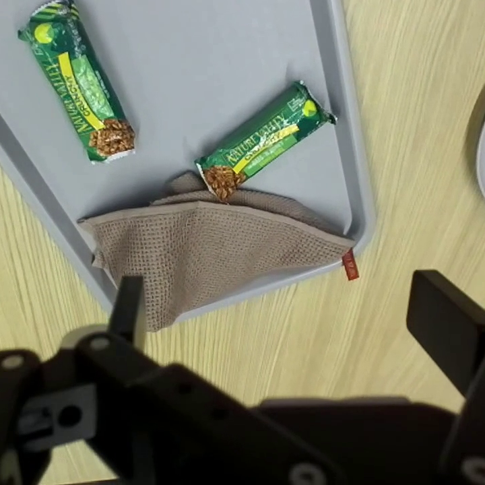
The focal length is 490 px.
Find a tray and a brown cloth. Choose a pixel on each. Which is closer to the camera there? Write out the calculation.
Tray: at (199, 56), depth ≈ 39.9 cm
Brown cloth: at (197, 243), depth ≈ 48.1 cm
Comparison: 39.9 < 48.1
Closer to the camera: tray
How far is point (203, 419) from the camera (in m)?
0.08
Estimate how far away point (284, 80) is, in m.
0.42
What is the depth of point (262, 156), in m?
0.43
